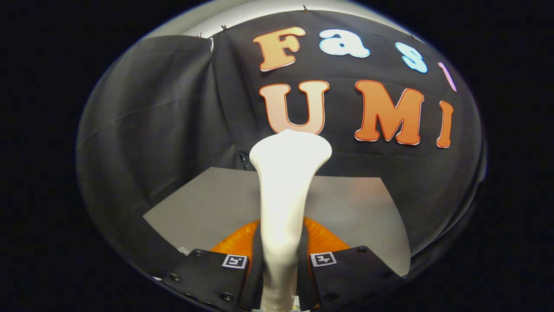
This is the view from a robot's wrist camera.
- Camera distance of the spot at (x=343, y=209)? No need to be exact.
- 9 in
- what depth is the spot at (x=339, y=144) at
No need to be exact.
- 26 in
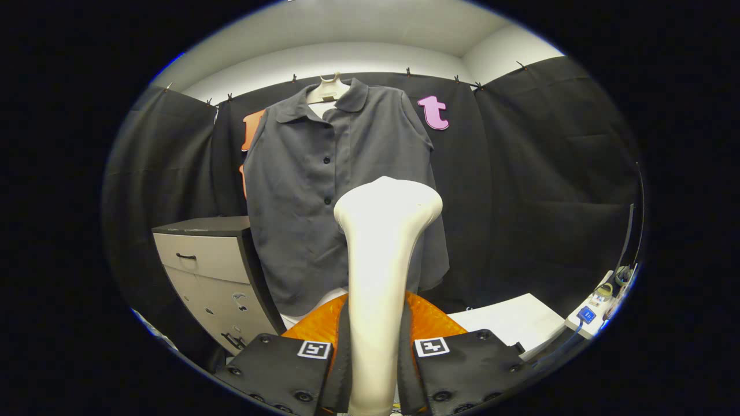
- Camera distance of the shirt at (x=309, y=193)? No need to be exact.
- 15 in
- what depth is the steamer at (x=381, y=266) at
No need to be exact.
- 5 in
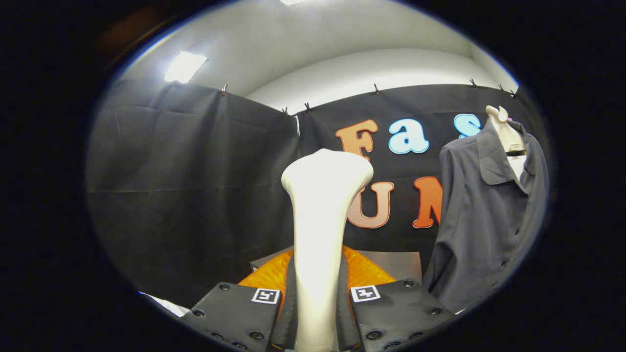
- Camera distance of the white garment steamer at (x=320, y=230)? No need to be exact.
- 4 in
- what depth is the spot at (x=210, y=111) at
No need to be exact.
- 24 in
